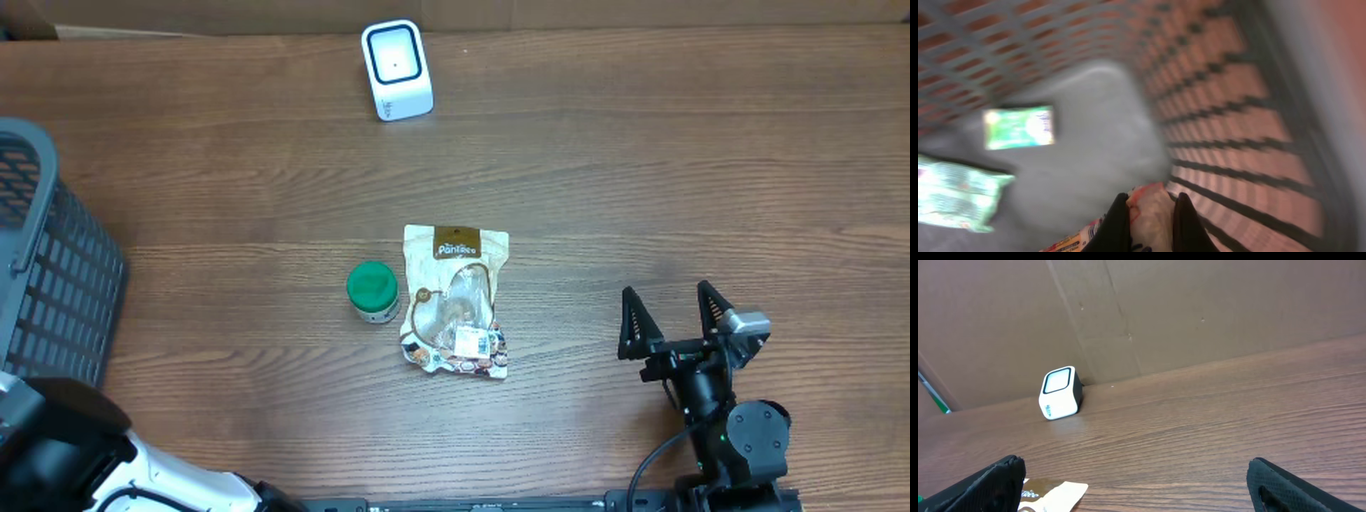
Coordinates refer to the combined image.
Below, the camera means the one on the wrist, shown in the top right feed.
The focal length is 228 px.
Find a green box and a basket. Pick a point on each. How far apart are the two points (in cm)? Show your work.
Green box: pixel (1020, 127), depth ≈ 29.0 cm
Basket: pixel (1232, 105), depth ≈ 17.8 cm
Difference in the image plane ≈ 22.8 cm
Depth difference = 29.0 - 17.8 = 11.2 cm
Straight-line distance = sqrt(difference in the image plane^2 + depth difference^2) = sqrt(22.8^2 + 11.2^2) = 25.4 cm
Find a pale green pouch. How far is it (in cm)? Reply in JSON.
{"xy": [952, 192], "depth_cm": 27.3}
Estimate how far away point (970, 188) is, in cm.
27.6
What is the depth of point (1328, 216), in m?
0.143
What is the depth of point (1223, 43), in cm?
15.4
